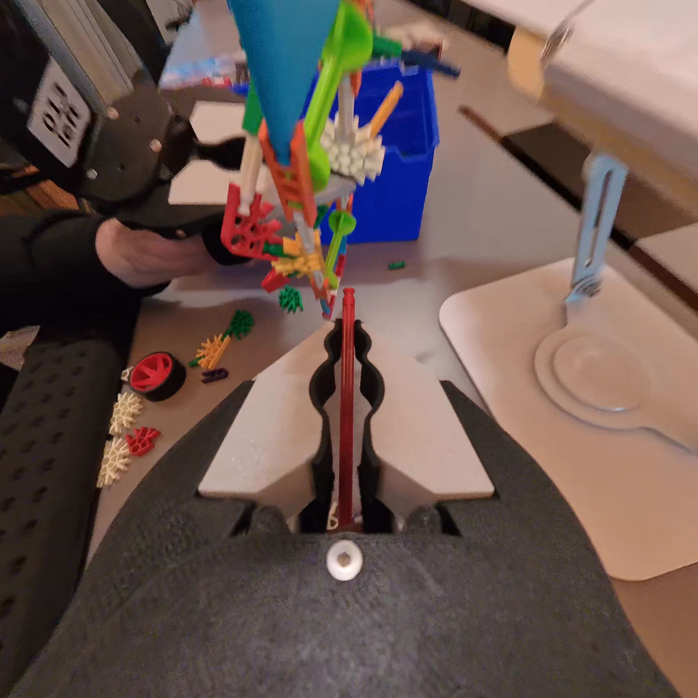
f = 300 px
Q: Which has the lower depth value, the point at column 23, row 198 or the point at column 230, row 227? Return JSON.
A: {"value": "point at column 230, row 227"}
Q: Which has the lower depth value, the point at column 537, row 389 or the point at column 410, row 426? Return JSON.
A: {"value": "point at column 410, row 426"}
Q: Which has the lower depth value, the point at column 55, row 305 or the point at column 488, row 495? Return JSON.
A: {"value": "point at column 488, row 495"}
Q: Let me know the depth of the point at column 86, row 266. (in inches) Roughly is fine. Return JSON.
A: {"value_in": 10}
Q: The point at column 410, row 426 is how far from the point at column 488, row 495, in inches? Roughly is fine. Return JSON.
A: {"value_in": 1}
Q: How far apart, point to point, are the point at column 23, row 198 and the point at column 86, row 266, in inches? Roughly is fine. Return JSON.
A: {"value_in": 18}
